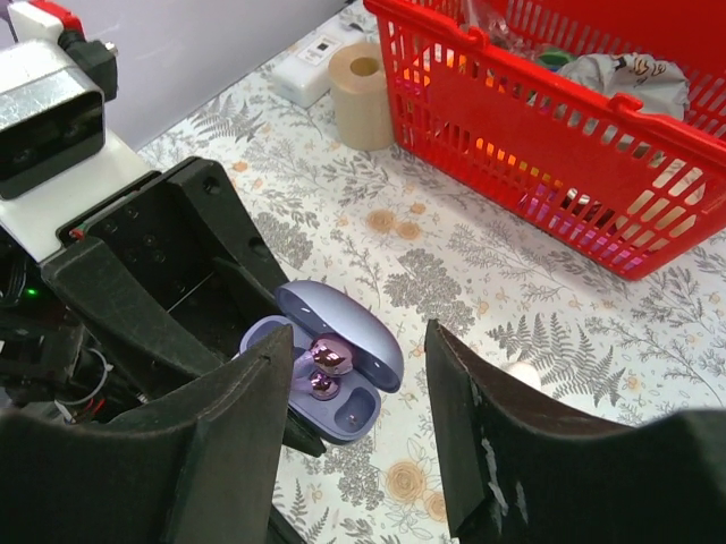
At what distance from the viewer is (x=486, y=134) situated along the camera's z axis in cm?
51.6

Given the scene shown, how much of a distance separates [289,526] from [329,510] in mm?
43

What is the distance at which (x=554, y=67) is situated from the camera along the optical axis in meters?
0.630

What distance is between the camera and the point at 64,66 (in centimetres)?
13.9

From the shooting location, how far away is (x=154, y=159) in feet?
2.253

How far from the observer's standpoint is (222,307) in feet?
0.716

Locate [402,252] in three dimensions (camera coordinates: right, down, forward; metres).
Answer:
(0.051, -0.033, 0.588)

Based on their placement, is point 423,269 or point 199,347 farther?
point 423,269

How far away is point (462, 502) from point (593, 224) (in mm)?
494

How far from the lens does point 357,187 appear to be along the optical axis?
64.2cm

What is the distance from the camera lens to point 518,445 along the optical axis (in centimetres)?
6.1

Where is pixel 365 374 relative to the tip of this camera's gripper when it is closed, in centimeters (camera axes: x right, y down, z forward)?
(0.2, 1.9, 2.5)

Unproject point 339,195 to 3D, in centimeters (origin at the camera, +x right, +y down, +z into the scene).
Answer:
(-3.4, -11.6, 63.7)

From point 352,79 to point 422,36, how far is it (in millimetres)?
156

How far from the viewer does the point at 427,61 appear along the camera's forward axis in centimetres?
49.2

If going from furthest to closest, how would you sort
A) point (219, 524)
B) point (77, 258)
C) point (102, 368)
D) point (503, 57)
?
point (102, 368) → point (503, 57) → point (77, 258) → point (219, 524)

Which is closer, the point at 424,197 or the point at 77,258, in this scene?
the point at 77,258

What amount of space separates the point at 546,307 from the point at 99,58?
513 mm

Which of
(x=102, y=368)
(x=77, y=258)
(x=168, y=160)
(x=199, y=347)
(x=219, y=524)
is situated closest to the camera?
(x=219, y=524)

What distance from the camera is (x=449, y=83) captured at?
490 millimetres

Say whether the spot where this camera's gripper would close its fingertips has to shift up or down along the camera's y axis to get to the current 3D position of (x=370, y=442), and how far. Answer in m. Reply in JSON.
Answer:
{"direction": "down", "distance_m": 0.160}

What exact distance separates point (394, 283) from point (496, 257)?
0.452 feet

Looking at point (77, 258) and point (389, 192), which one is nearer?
point (77, 258)

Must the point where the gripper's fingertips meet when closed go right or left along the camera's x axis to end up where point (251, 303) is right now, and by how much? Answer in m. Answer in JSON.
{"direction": "left", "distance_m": 0.050}

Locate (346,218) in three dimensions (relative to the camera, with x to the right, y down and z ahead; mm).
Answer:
(-23, -81, 617)

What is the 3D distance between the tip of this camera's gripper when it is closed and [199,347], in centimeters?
6.9

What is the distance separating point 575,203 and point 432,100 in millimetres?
205
